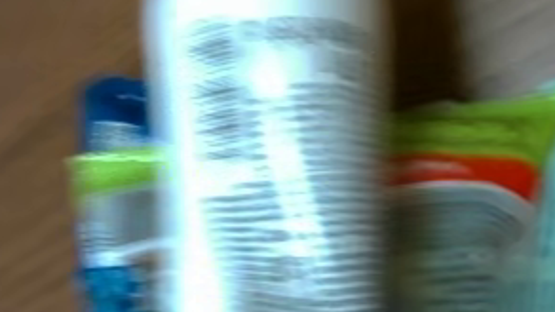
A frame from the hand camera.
Point column 42, row 56 lies at roughly 25.8 centimetres from the camera.
Point column 19, row 39 lies at roughly 26.5 centimetres from the camera.
Point column 54, row 103 lies at roughly 25.4 centimetres from the camera.
Point column 261, row 193 lies at roughly 11.3 centimetres from the camera.
Point column 12, row 46 lies at roughly 26.7 centimetres from the camera.
Point column 320, row 12 lies at roughly 11.6 centimetres from the camera.
Between point column 413, row 187 and point column 54, row 103, the distance is 17.4 centimetres.
Point column 413, row 187 appears at a camera distance of 12.8 centimetres.
